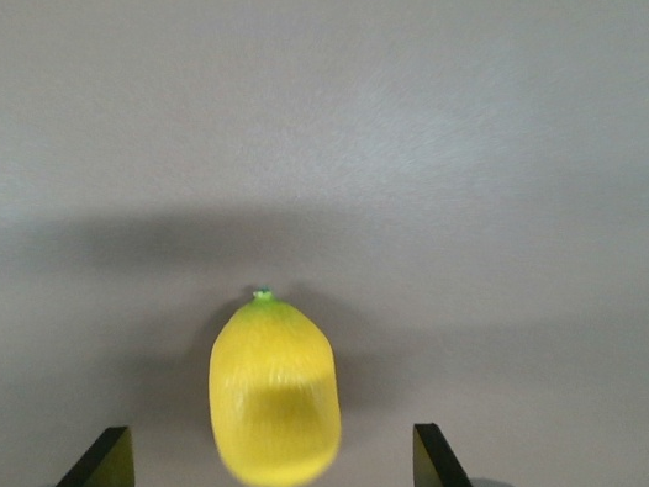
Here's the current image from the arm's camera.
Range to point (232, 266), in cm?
~24.5 cm.
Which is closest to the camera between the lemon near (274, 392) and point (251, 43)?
The lemon near (274, 392).
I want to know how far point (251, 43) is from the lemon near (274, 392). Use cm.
~16.4 cm.
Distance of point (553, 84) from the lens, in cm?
~24.3 cm.
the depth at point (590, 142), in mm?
~247 mm.
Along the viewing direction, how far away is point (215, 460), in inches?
~10.1 in.
